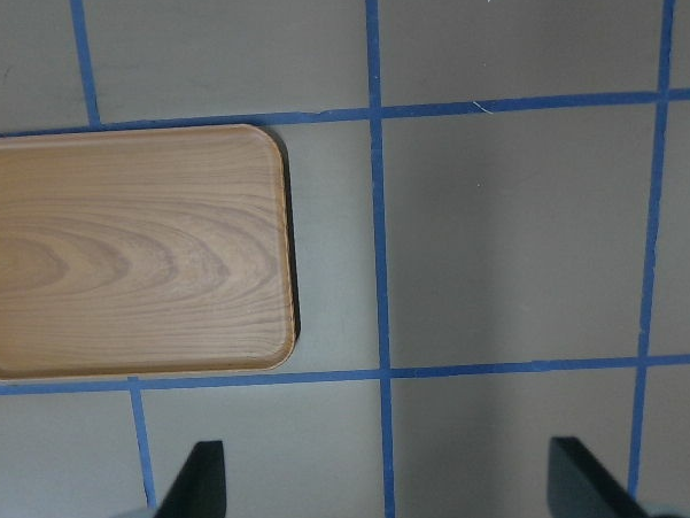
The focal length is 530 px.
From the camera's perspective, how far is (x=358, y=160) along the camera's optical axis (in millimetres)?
465

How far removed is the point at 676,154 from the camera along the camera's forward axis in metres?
0.461

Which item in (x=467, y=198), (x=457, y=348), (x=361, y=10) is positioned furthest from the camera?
(x=457, y=348)

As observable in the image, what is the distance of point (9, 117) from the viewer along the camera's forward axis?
1.510 feet

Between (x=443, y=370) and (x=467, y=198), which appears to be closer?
(x=467, y=198)

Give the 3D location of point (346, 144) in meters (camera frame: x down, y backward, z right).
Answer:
(-0.100, -0.462, 0.001)

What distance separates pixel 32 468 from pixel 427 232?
0.459m

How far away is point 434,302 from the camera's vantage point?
1.615ft

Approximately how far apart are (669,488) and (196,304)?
0.501 m

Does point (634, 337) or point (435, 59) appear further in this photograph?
point (634, 337)

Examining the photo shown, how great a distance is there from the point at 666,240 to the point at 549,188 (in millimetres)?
118

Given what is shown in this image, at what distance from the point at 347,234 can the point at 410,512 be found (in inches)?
11.56

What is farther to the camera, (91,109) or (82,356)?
(82,356)

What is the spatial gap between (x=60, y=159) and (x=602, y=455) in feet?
1.901

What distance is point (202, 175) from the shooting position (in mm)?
468

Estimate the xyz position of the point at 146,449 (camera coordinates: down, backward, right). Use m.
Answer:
(0.190, -0.528, -0.198)

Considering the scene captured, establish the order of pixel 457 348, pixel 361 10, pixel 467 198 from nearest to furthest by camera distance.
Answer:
pixel 361 10 → pixel 467 198 → pixel 457 348

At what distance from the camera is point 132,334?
0.501 meters

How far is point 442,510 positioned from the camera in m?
0.539

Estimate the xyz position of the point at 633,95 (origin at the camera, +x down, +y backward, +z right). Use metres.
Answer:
(-0.138, -0.451, 0.243)

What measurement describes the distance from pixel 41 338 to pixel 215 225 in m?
0.202

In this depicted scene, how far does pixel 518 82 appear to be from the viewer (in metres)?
0.449

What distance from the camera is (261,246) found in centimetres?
48.1
